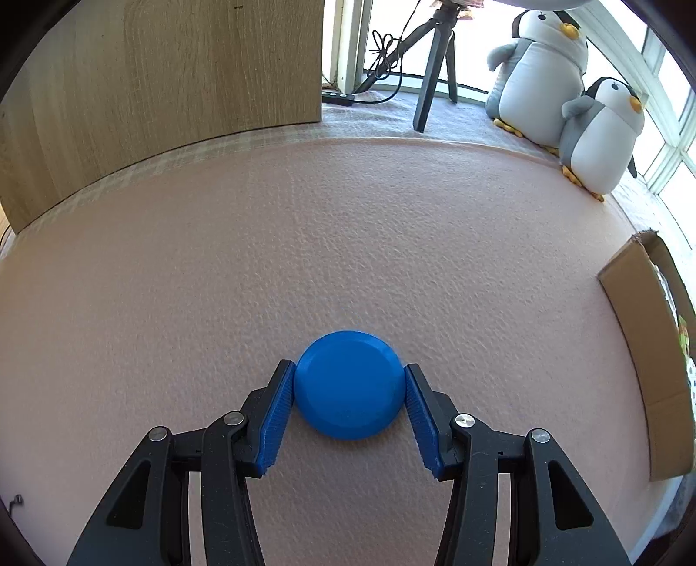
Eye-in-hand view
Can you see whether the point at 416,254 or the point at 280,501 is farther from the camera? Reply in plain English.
The point at 416,254 is further away.
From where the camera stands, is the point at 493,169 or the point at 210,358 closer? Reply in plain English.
the point at 210,358
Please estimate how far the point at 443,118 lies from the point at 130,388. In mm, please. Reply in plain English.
The distance is about 443 millimeters.
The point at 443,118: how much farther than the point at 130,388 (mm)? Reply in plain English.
Around 192 millimeters, I think.
